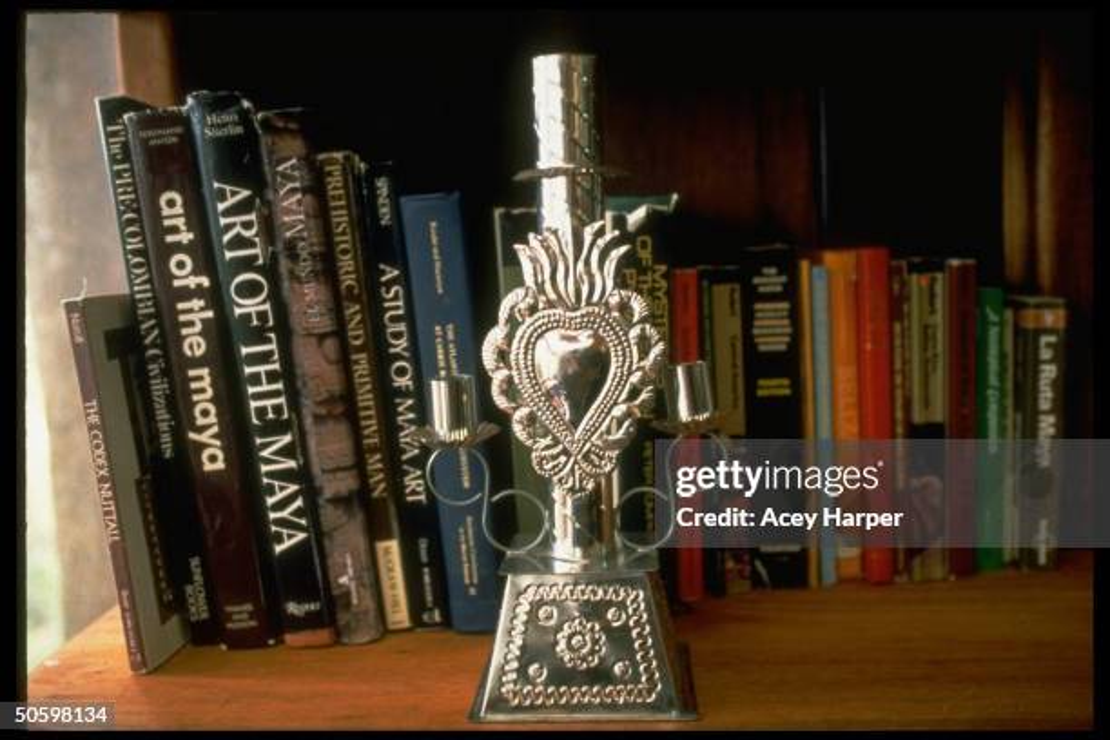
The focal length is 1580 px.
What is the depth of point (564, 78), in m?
0.811
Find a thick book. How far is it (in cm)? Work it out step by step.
Position in the image: (263, 360)
Opposite edges: (214, 93), (312, 642)
Span in pixels = √((312 − 214)² + (642 − 93)²) = 558 px
Physical span ≈ 30.9 cm
Depth = focal length × physical span ÷ span in pixels = 1580 × 30.9 ÷ 558 = 87.5 cm
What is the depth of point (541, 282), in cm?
82.4
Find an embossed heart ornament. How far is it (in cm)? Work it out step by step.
Position in the image: (574, 358)
Opposite edges: (575, 490), (586, 229)
Span in pixels = √((586 − 575)² + (490 − 229)²) = 261 px
Physical span ≈ 13.7 cm
Depth = focal length × physical span ÷ span in pixels = 1580 × 13.7 ÷ 261 = 82.9 cm
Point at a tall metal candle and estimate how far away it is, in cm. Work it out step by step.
Position in the image: (575, 447)
Opposite edges: (564, 55), (586, 713)
Span in pixels = √((586 − 564)² + (713 − 55)²) = 658 px
Physical span ≈ 34.4 cm
Depth = focal length × physical span ÷ span in pixels = 1580 × 34.4 ÷ 658 = 82.6 cm
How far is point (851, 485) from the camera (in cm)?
95.2
